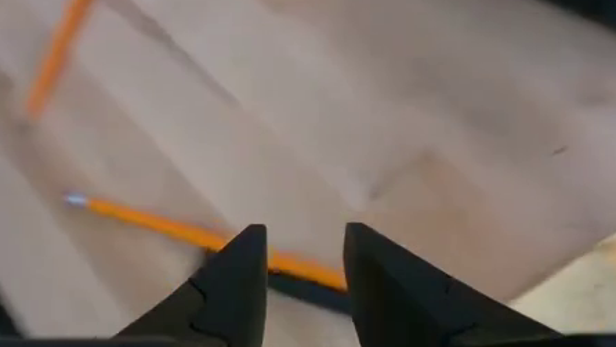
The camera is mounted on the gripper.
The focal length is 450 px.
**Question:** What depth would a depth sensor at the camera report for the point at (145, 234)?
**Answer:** 9.1 inches

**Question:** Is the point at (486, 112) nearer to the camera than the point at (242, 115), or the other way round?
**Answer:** The point at (486, 112)

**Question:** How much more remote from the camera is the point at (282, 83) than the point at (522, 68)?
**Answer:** 1.1 inches

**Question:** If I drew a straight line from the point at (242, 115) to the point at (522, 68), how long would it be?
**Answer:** 4.9 inches

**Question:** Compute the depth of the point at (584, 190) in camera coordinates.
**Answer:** 7.0 inches

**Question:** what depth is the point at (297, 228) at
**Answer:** 8.2 inches

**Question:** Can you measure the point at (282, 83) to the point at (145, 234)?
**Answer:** 4.2 inches

